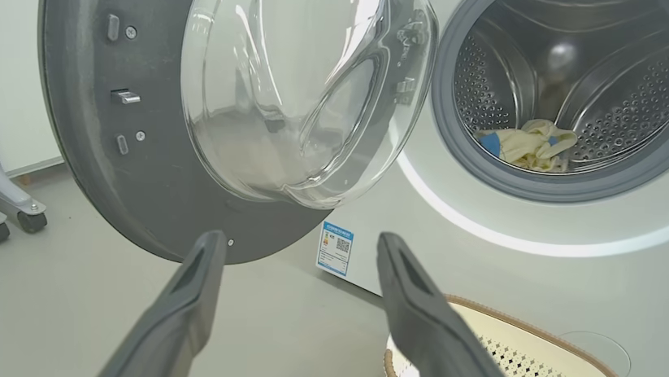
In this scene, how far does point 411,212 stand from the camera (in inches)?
26.23

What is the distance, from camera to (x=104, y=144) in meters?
0.257

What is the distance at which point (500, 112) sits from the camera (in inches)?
30.67

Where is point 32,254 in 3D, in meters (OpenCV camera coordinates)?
(-0.631, 0.139, 0.761)

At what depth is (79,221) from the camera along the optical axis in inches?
34.78

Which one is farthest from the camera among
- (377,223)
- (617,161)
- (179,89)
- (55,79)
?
(377,223)

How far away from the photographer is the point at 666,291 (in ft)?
1.747

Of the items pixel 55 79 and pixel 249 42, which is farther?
pixel 249 42

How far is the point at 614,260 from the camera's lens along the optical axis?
0.548 metres

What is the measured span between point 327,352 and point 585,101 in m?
0.615

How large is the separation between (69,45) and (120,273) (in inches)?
25.41

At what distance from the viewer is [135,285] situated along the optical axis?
73.3 centimetres

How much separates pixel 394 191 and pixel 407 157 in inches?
2.49

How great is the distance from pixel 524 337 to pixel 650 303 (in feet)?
0.539

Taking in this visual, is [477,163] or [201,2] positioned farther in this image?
[477,163]

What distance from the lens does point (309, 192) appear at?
14.44 inches

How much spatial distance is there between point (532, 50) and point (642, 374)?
0.539 m

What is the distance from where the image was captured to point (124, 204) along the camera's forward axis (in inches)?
11.30

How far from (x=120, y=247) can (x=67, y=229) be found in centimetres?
15.6

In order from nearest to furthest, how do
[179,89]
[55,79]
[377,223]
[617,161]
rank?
[55,79], [179,89], [617,161], [377,223]

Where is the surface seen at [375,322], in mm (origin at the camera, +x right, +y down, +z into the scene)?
(75, 250, 743)

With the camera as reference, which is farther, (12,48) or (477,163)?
(12,48)

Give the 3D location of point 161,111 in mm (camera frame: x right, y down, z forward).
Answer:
(-129, -58, 284)
